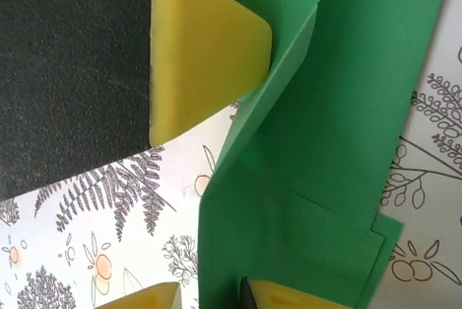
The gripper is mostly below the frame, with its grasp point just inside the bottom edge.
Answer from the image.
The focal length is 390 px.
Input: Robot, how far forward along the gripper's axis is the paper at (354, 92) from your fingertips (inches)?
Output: 1.0 in from the fingertips.
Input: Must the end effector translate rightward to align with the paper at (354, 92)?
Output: yes
